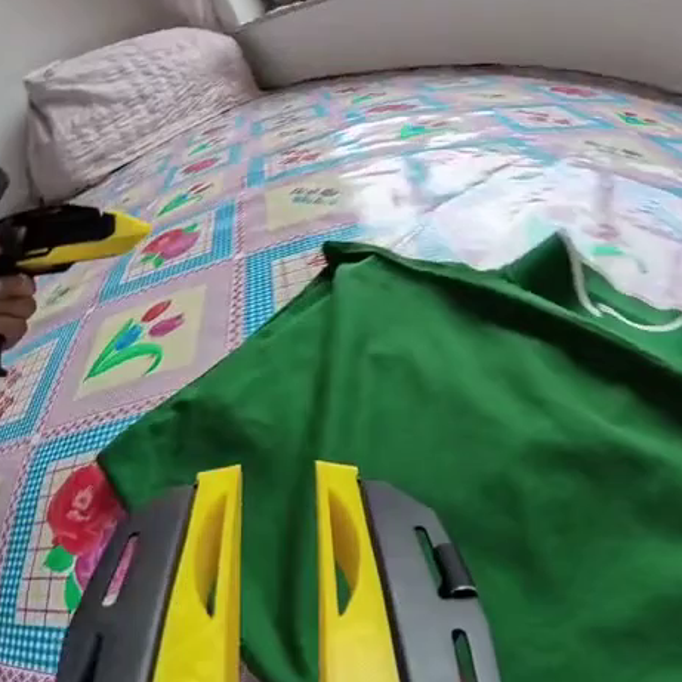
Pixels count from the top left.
Camera distance of the point at (267, 422)? -> Approximately 0.344 meters.
Find the distance between the point at (565, 249) and the camera. -> Approximately 0.424 meters.
How far away from the viewer does the point at (52, 653) sit? -> Approximately 0.223 meters.
Determine whether the point at (216, 403) is positioned farther from the camera than the point at (607, 235). -> No.
Can you tell if the point at (284, 391) is more than 0.2 meters away from the camera? -> Yes.
What's the depth of the point at (335, 355) in this frame? -> Approximately 0.378 meters.
